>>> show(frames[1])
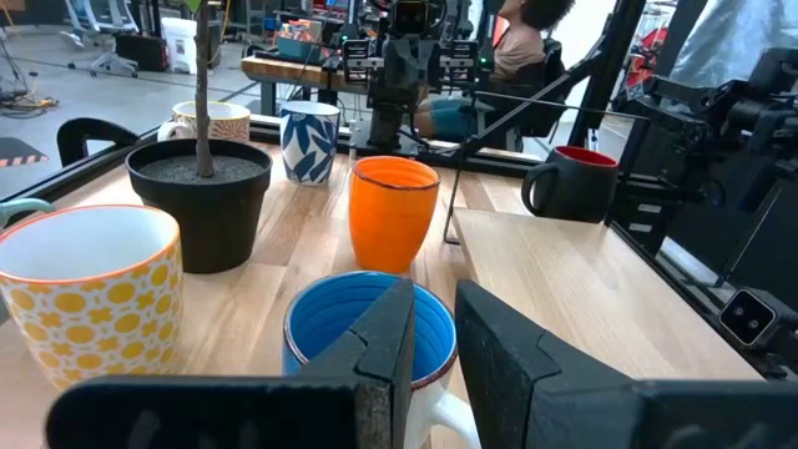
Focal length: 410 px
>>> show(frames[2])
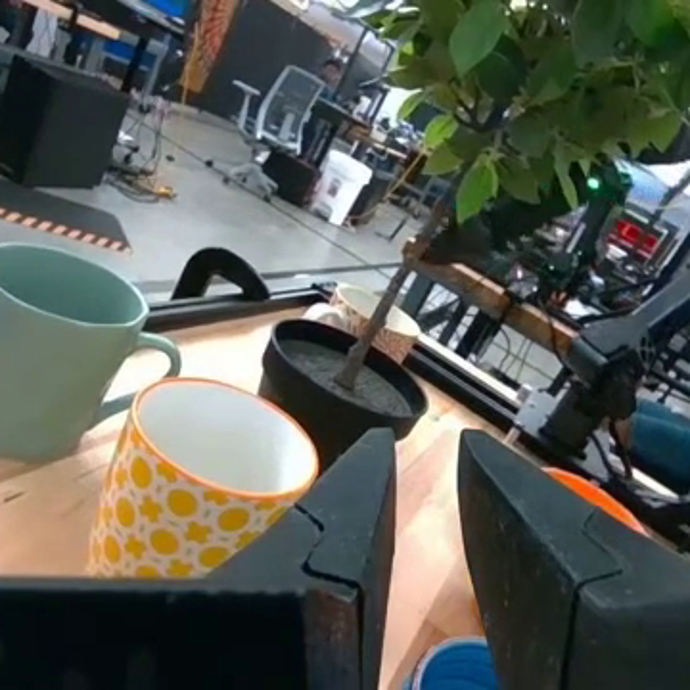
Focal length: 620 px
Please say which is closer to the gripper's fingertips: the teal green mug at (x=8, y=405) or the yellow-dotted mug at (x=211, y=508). yellow-dotted mug
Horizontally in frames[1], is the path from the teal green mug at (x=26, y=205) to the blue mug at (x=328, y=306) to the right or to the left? right
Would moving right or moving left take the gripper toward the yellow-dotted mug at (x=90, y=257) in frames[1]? left
